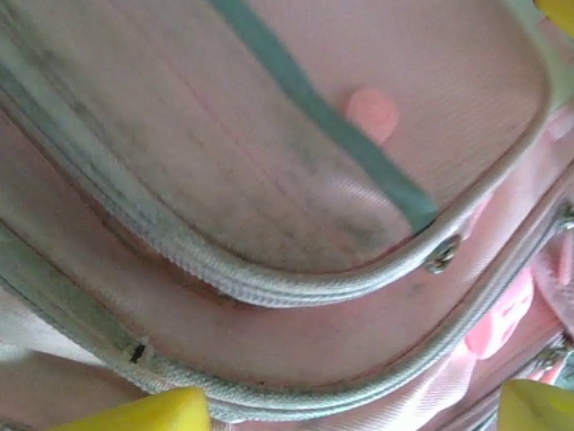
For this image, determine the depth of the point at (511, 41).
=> 0.162 metres
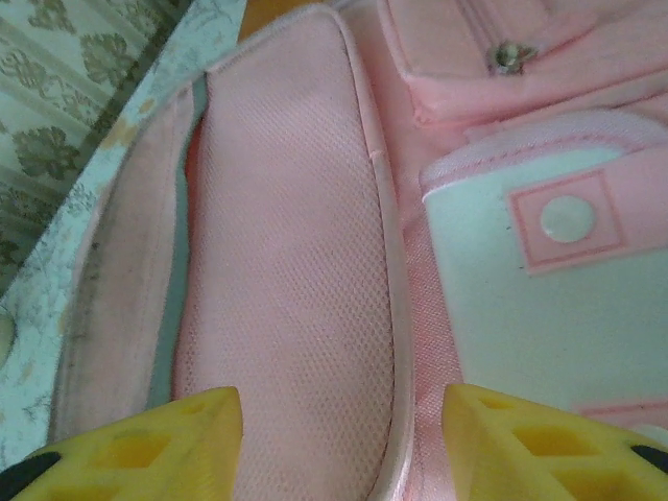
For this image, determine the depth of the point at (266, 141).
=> 0.181 metres
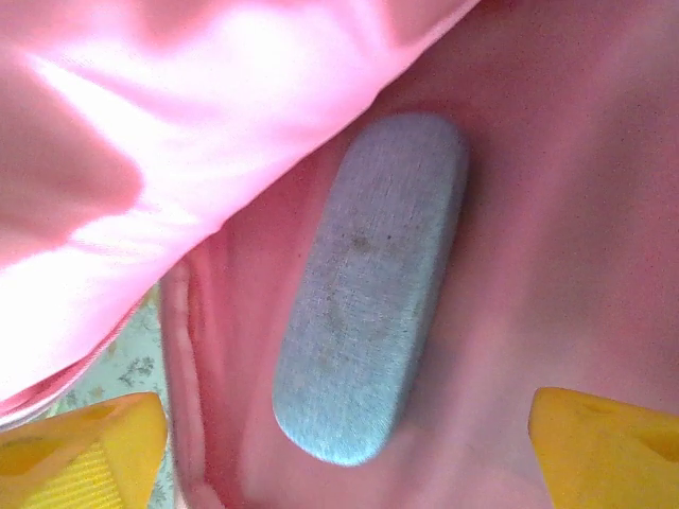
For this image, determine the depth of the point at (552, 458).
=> 0.086 metres
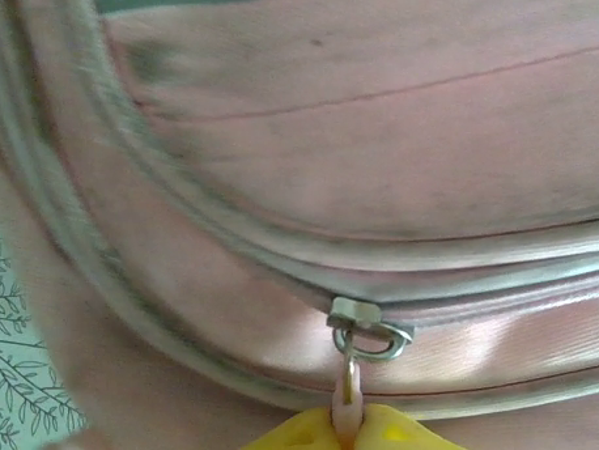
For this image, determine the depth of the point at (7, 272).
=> 0.176 metres
